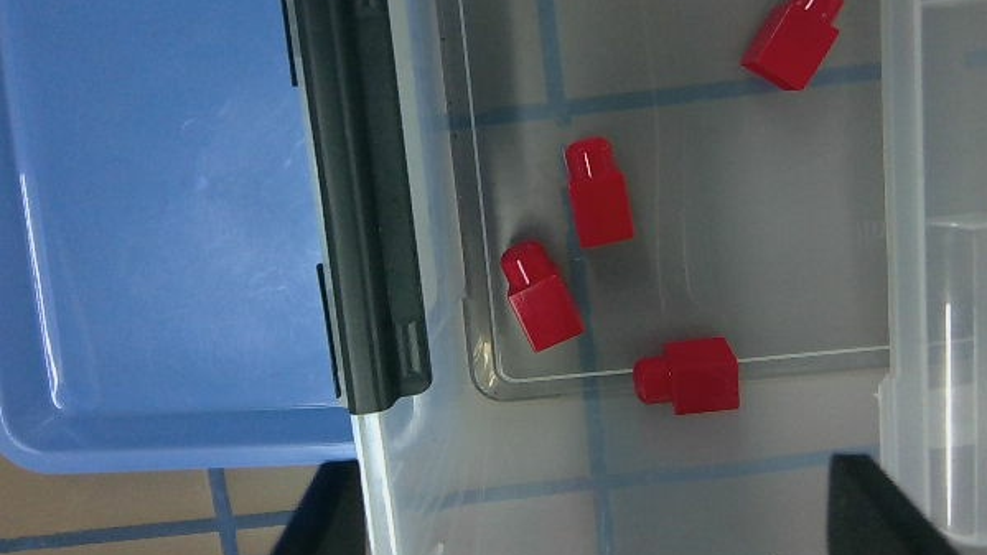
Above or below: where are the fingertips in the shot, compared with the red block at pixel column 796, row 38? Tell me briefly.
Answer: In the shot, the fingertips are below the red block at pixel column 796, row 38.
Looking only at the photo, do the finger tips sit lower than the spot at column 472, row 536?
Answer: No.
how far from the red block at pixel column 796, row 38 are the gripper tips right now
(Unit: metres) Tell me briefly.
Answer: It's 0.305 m.
